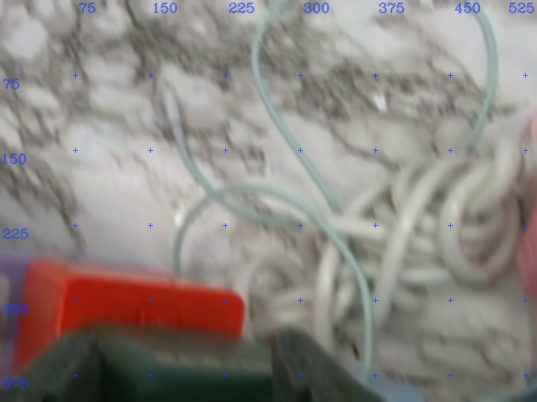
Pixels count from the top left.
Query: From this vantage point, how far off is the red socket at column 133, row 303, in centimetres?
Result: about 18.7 cm
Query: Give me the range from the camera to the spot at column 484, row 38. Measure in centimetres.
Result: about 29.3 cm
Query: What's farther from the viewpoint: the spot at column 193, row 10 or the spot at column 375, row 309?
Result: the spot at column 193, row 10
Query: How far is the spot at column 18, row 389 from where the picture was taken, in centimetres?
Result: about 10.1 cm
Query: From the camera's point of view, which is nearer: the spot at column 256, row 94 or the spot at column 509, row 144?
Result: the spot at column 509, row 144
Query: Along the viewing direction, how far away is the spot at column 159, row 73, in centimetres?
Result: about 31.2 cm
